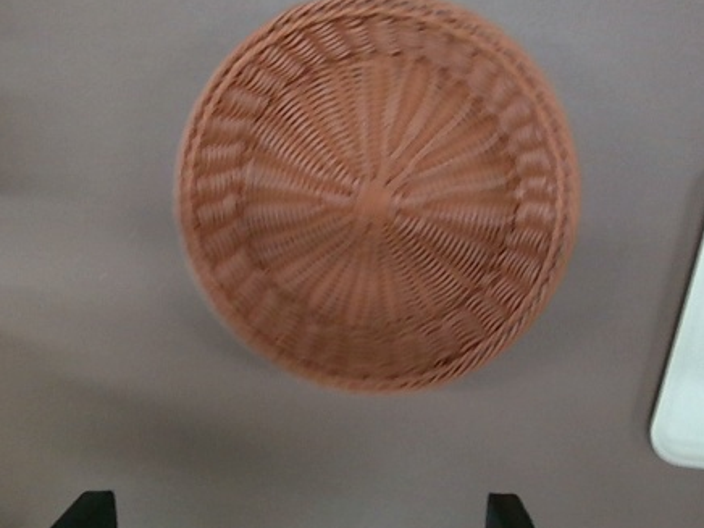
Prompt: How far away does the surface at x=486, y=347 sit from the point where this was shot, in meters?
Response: Relative to the camera, the surface at x=486, y=347 sits at a depth of 0.476 m.

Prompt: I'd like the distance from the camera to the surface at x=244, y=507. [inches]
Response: In camera coordinates, the surface at x=244, y=507 has a depth of 23.5 in.

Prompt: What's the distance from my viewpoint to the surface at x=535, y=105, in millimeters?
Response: The range from the camera to the surface at x=535, y=105 is 431 mm.

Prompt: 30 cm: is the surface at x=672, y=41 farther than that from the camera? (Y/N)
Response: Y

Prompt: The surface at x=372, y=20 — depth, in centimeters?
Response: The camera sees the surface at x=372, y=20 at a depth of 44.1 cm.

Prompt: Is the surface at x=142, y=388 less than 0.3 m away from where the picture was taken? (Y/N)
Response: N

